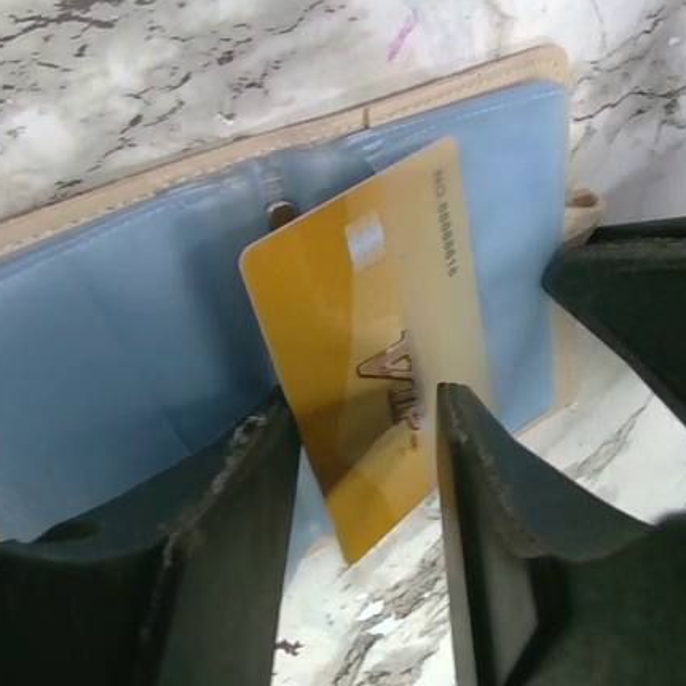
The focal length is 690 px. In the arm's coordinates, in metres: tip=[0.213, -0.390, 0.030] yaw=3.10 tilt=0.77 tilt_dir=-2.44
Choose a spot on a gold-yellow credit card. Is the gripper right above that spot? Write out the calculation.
Gold-yellow credit card: pixel (369, 295)
Going straight down, the gripper lands at: (370, 397)
Gap right in the picture ≈ 0.001 m
Gap up in the picture ≈ 0.023 m
Picture right, in the arm's axes = (cos(yaw), sin(yaw)) = (cos(3.10), sin(3.10)) = (-0.999, 0.042)
Picture up, in the arm's axes = (-sin(yaw), cos(yaw)) = (-0.042, -0.999)
Move = gap right * picture right + gap up * picture up = 0.001 * (-0.999, 0.042) + 0.023 * (-0.042, -0.999) = (-0.002, -0.023) m
Target = tip + move = (0.213, -0.390) + (-0.002, -0.023) = (0.211, -0.413) m
Length of the move = sqrt((-0.002)^2 + (-0.023)^2) = 0.023 m
Lined up (within 0.02 m)? 0.023 >= 0.02, so no
